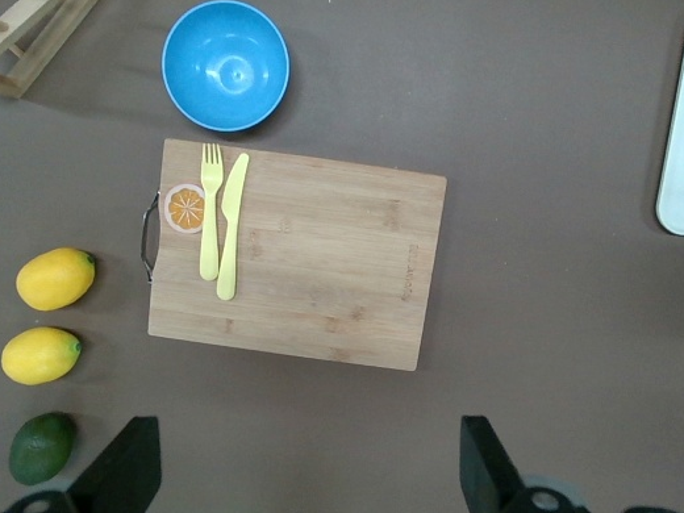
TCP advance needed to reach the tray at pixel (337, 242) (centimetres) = 43.8
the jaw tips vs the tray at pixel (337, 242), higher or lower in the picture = lower
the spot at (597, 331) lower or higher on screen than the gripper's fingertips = higher
